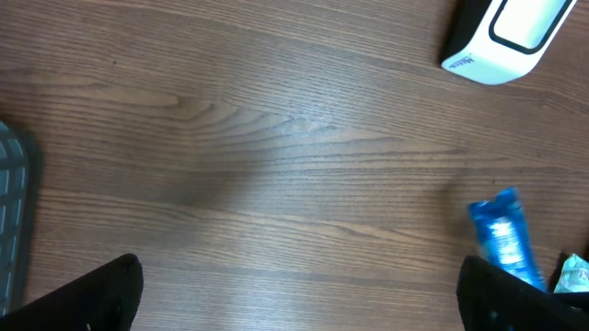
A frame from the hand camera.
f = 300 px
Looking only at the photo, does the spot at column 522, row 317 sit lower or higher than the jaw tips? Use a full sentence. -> In the photo, the spot at column 522, row 317 appears lower than the jaw tips.
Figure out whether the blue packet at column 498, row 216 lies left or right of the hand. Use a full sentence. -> In the photo, the blue packet at column 498, row 216 is found to the right of the gripper.
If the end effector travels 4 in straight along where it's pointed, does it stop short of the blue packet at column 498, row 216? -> Yes.
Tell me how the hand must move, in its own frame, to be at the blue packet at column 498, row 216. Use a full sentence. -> The fingertips will meet the blue packet at column 498, row 216 after a gripper-frame move of 8.9 in right, 4.9 in down and 8.0 in forward.
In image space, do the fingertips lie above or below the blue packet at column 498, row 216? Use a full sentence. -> In the photo, the fingertips are below the blue packet at column 498, row 216.
